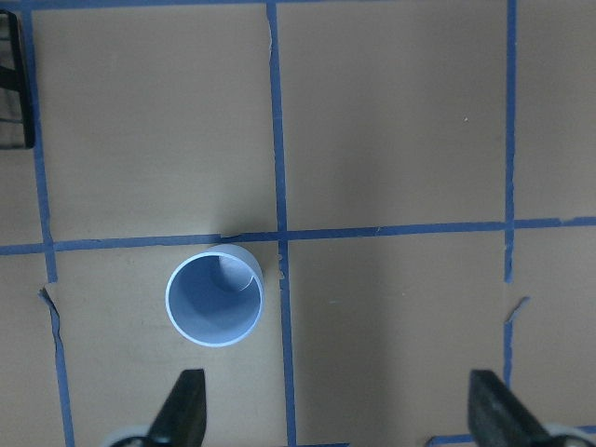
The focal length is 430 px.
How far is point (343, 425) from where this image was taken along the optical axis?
0.478 metres

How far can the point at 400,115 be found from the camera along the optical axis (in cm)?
44.2

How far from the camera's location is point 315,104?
1.438ft

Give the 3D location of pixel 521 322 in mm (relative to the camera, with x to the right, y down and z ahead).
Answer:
(242, 106, 471)

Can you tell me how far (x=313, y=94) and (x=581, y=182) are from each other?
0.978ft

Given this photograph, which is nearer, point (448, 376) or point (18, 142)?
point (18, 142)

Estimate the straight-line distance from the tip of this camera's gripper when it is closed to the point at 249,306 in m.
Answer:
0.265

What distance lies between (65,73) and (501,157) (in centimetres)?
45.0

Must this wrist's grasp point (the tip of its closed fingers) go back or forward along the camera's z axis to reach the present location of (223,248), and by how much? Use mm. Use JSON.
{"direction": "forward", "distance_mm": 224}

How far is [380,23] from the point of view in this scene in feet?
1.417

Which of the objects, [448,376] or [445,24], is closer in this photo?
[445,24]

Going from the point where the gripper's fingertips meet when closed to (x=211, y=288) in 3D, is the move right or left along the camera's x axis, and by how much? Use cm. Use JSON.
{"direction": "left", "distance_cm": 10.4}

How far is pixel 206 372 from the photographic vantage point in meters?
0.467

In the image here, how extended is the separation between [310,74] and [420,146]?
0.135 metres

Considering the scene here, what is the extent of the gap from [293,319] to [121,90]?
293 mm

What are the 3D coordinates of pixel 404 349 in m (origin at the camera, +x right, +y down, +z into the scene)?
(0.113, 0.136, 0.470)

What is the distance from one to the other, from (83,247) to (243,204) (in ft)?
0.563

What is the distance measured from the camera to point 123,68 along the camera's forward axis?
428 mm

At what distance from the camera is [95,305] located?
45.4 cm

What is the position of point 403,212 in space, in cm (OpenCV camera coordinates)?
(10.8, -1.3, 45.4)

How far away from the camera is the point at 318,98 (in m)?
0.438

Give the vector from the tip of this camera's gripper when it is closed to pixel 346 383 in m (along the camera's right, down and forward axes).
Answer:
(0.038, 0.116, 0.313)

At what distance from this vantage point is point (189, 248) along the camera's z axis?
45.1cm

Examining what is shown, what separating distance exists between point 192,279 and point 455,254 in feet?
0.899
